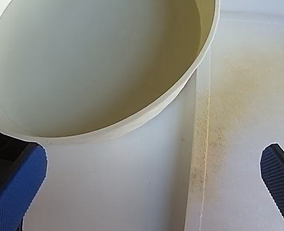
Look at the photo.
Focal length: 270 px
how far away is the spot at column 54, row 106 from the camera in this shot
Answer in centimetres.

26.0 cm from the camera.

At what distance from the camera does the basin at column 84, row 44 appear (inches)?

About 10.9 in from the camera.

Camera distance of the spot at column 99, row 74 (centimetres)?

About 26.5 cm from the camera.

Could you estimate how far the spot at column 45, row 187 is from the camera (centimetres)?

It's roughly 26.1 cm from the lens.

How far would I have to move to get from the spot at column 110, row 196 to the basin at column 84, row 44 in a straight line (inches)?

Approximately 6.3 in.

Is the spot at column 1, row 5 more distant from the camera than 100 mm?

Yep

